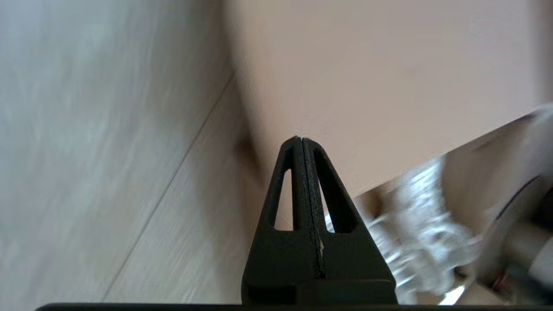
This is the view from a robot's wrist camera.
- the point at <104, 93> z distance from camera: 203 mm.
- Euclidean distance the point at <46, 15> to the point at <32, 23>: 10 mm.
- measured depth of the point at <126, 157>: 230 mm.
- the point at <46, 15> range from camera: 170 mm.
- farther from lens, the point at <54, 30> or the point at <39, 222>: The point at <39, 222>.
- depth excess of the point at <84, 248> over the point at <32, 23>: 74 mm.
